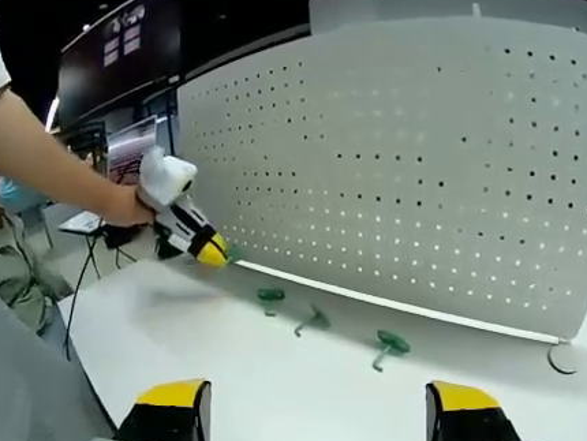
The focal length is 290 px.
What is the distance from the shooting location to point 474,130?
24.9cm

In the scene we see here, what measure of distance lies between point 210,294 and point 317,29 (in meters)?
3.02

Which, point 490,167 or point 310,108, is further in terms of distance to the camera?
point 310,108

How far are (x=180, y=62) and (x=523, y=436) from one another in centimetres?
90.6

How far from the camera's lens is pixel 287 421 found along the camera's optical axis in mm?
221

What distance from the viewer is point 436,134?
27.8cm

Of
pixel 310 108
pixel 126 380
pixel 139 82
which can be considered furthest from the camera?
pixel 139 82

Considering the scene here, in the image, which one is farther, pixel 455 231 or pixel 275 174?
pixel 275 174

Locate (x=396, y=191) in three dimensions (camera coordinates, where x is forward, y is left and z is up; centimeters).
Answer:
(32.7, -12.1, 3.6)

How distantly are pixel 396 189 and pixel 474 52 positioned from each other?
18.8 cm

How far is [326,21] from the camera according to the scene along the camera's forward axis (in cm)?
246.8

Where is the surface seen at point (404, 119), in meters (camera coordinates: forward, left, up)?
(0.294, -0.122, 0.116)

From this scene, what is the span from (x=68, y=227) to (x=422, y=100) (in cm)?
94.0

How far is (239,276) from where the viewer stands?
1.685ft

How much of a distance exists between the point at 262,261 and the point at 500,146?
41.7 cm

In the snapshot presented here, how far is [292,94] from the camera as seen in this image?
37.4 centimetres

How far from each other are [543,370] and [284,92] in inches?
19.24

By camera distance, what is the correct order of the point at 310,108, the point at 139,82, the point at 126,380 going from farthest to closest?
the point at 139,82 → the point at 310,108 → the point at 126,380

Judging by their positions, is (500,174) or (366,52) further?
(366,52)

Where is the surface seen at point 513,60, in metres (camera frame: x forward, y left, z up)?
(0.195, -0.216, 0.171)

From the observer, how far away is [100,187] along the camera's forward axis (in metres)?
0.36

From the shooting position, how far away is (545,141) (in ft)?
0.66

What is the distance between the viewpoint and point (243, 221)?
51.6 cm
